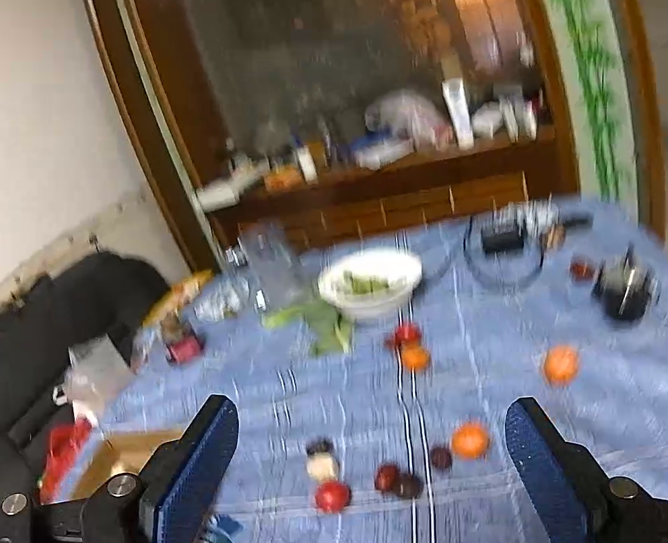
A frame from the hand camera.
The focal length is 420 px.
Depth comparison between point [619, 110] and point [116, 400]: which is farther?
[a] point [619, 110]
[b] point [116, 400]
[a]

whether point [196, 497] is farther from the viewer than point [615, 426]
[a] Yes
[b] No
[b]

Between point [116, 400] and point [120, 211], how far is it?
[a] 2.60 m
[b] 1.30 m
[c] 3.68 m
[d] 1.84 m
[b]

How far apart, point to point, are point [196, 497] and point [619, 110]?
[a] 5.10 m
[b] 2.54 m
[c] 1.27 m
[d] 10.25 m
[c]

